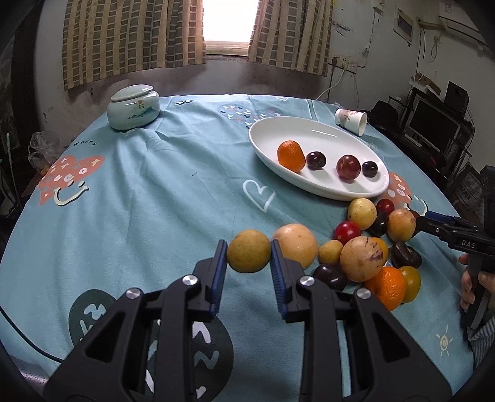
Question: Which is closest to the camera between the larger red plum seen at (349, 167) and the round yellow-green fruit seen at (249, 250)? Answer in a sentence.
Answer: The round yellow-green fruit sits closer.

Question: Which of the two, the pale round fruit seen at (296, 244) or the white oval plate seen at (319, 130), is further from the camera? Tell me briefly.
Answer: The white oval plate, by depth.

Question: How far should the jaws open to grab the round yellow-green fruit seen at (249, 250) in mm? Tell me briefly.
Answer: Approximately 26 mm.

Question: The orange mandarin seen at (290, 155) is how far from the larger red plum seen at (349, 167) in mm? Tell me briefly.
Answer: About 96 mm apart.

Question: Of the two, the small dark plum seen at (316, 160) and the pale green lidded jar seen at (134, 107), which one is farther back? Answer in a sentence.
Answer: That's the pale green lidded jar.

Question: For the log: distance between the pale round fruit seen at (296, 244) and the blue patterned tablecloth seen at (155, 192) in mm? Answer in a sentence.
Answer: It comes to 175 mm.

